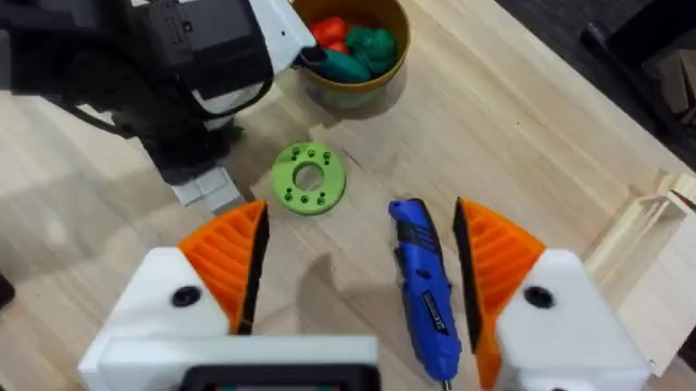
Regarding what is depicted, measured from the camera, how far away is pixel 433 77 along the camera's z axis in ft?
1.770

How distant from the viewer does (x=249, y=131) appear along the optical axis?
19.89 inches

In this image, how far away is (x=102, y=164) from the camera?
1.587ft

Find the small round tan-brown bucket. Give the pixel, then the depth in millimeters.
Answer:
[375, 84], 432 millimeters

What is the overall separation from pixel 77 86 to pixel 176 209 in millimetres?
266

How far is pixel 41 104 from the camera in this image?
49.3 centimetres

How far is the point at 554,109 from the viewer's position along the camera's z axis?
0.543 metres

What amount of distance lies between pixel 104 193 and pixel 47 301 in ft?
0.438

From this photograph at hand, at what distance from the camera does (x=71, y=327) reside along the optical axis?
0.445 metres

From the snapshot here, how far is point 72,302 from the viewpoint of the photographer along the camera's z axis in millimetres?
450

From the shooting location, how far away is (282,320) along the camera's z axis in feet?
1.513

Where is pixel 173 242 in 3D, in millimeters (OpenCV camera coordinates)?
(-212, 64, 471)

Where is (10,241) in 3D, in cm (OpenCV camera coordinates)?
(-39.5, 6.1, 45.9)

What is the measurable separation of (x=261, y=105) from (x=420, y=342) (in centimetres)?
34.5

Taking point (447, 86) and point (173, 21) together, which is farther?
point (447, 86)

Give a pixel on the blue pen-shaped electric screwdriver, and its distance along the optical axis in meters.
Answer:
[427, 285], 0.437 meters

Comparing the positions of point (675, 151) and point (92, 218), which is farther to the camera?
point (675, 151)

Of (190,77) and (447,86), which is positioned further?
(447,86)

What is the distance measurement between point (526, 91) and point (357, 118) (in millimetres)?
238
